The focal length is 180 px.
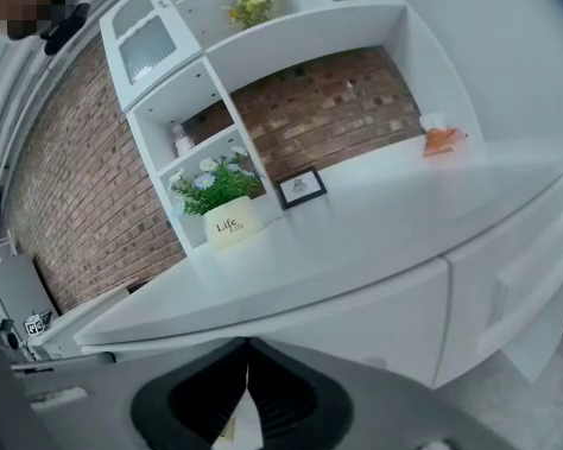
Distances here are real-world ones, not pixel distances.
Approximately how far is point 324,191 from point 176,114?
0.59 metres

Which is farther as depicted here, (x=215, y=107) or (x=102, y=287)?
(x=102, y=287)

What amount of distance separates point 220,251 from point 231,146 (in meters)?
0.33

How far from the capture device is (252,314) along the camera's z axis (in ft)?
0.35

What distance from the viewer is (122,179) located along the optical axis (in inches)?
28.23

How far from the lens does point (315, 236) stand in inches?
6.86

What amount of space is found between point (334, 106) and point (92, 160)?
4.302 feet

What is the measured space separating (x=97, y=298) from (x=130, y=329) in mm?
1007

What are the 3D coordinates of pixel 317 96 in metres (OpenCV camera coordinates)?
(0.165, -0.534, 0.687)

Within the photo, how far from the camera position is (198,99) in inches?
20.88

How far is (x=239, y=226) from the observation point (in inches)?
12.77

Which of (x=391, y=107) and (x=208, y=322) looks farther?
(x=391, y=107)

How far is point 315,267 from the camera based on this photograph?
121 millimetres

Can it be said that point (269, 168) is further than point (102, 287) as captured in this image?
No

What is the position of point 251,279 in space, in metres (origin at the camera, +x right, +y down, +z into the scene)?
(-0.023, 0.043, 0.134)

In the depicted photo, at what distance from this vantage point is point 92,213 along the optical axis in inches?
28.90

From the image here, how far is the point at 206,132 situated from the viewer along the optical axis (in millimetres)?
684
